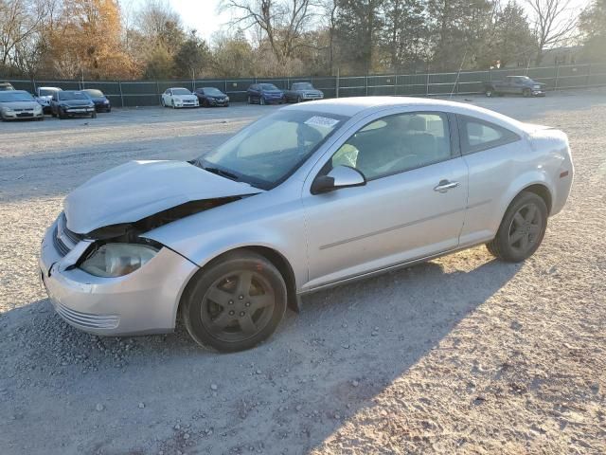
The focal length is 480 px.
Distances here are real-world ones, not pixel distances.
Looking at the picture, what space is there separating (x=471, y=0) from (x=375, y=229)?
48.2 metres

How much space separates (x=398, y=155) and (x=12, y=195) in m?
6.55

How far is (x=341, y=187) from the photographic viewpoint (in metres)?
3.36

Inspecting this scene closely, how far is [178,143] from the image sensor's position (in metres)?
13.5

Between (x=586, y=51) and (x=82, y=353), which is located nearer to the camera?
(x=82, y=353)

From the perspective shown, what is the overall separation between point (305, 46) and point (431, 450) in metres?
55.9

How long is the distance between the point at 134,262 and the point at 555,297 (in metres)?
3.32

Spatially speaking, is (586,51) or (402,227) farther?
(586,51)

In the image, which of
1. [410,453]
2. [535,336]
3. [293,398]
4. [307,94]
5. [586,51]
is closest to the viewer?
[410,453]

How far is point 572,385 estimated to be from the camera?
2.91 meters

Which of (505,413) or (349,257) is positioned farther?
(349,257)

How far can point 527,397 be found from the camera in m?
2.80

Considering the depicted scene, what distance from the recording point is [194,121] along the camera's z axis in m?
21.1

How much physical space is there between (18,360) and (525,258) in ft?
14.5

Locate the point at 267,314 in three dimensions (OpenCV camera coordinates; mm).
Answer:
(-247, 602, 3344)

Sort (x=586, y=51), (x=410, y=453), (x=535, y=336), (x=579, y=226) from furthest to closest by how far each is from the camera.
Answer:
(x=586, y=51) > (x=579, y=226) > (x=535, y=336) > (x=410, y=453)

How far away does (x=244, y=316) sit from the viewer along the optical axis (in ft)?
10.7

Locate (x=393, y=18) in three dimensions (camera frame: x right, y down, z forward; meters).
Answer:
(8.65, -19.97, 46.00)

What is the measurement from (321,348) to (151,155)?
905 centimetres

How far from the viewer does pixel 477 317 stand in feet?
12.2

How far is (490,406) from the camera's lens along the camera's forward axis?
8.98ft

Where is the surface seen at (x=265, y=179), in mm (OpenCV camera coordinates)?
(-272, -348, 3500)

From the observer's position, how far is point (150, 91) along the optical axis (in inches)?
1412
